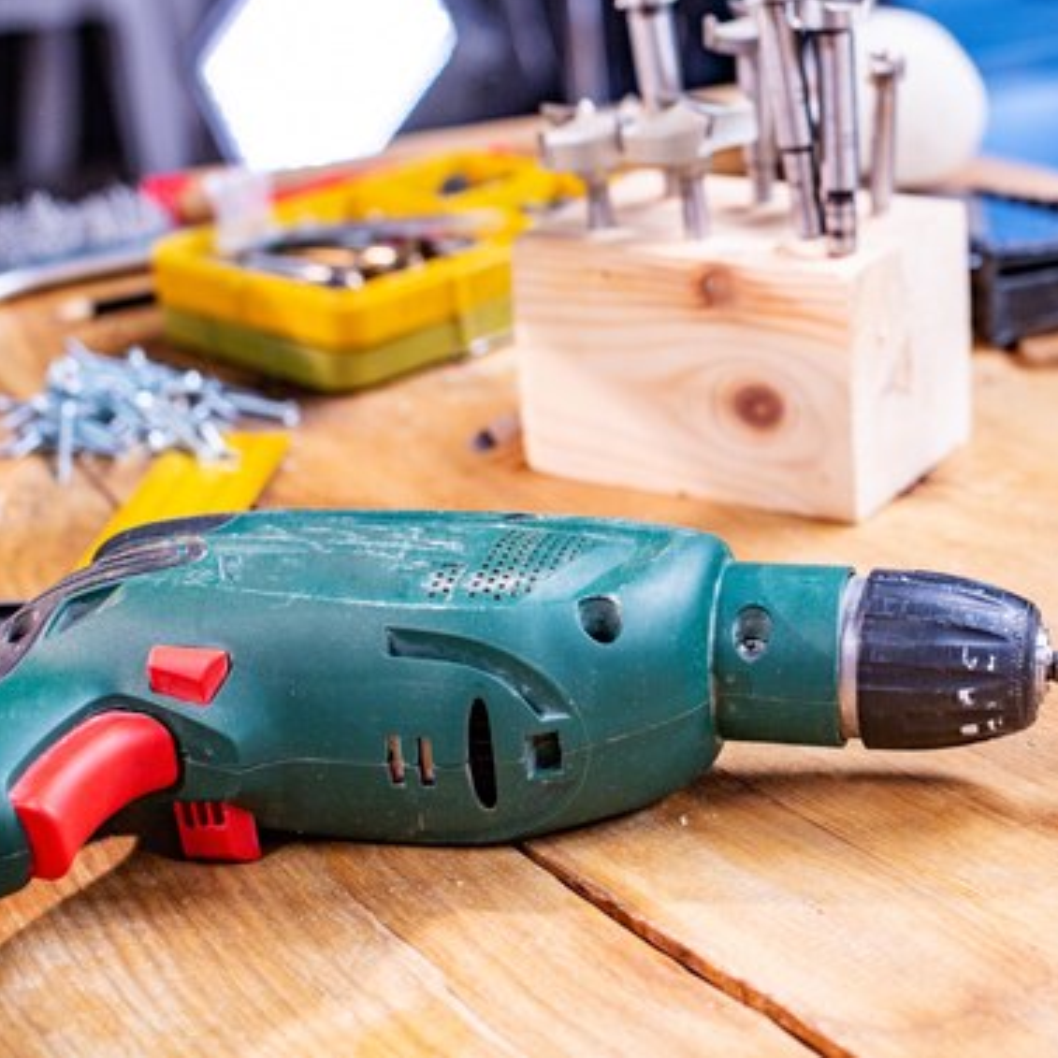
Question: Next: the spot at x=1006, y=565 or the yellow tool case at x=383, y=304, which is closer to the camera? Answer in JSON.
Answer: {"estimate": "spot at x=1006, y=565"}

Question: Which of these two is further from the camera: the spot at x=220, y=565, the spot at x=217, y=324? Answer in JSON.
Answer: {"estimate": "spot at x=217, y=324"}

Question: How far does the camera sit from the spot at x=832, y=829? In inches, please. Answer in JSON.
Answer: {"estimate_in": 28.1}

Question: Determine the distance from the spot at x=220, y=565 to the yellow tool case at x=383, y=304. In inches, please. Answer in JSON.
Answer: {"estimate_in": 10.7}

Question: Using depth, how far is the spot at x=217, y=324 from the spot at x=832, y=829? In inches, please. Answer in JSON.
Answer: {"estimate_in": 15.7}

